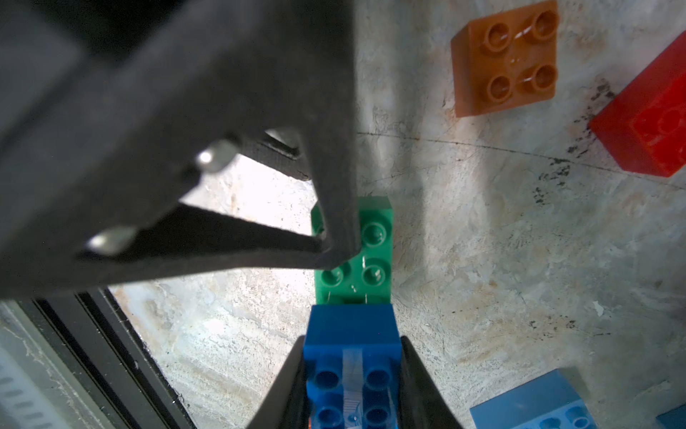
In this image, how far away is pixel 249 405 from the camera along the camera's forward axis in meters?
0.176

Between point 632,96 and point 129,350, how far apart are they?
0.307 m

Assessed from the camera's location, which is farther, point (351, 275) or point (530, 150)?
point (530, 150)

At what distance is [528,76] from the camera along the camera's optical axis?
0.092 m

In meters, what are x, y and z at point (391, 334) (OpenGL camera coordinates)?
(0.015, -0.038, -0.080)

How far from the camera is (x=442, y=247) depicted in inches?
5.36

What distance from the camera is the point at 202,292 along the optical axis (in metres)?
0.149

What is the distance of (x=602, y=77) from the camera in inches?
4.32

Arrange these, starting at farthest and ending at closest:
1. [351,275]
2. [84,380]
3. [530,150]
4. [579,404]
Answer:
[84,380] > [579,404] > [530,150] > [351,275]

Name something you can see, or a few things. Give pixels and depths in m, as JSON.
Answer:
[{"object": "green brick", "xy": [377, 238], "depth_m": 0.090}, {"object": "dark blue brick", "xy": [350, 323], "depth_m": 0.084}, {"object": "orange square brick", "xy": [505, 59], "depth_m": 0.093}, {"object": "lighter blue brick", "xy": [531, 405], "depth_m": 0.152}]

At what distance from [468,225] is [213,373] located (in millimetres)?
191

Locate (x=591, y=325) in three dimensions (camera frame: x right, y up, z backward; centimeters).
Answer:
(15.1, -6.6, -14.9)

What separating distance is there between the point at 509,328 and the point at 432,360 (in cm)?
5.2

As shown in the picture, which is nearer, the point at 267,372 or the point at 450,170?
the point at 450,170

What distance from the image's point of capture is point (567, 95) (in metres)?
0.112

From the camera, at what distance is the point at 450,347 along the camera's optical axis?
6.16 inches

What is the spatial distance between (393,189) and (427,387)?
8.2 centimetres

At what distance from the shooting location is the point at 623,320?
0.484 ft
